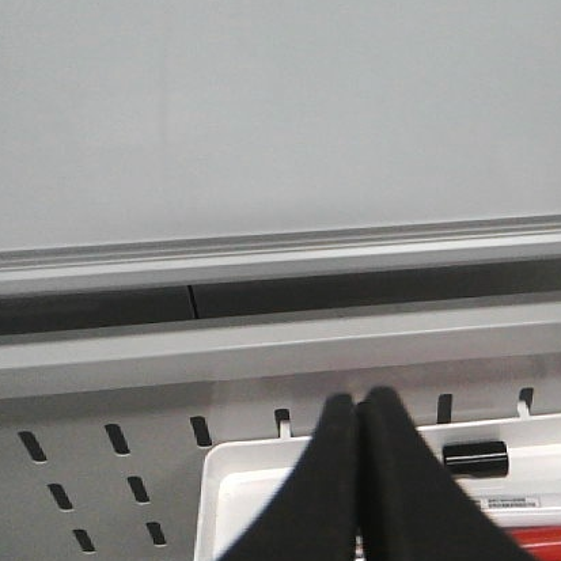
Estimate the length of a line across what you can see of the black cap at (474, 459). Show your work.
Real size ≈ 1.7 cm
Opposite edges: (474, 442), (476, 477)
Size in pixels = sqrt((476 - 474)^2 + (477 - 442)^2) = 35 px
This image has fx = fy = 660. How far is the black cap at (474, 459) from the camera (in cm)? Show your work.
Distance = focal length * real size / size in pixels = 660 * 1.7 / 35 = 32.1 cm
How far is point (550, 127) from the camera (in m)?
0.237
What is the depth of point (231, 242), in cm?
25.5
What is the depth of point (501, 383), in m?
0.325
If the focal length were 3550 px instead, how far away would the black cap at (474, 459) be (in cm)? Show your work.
Distance = focal length * real size / size in pixels = 3550 * 1.7 / 35 = 172.4 cm
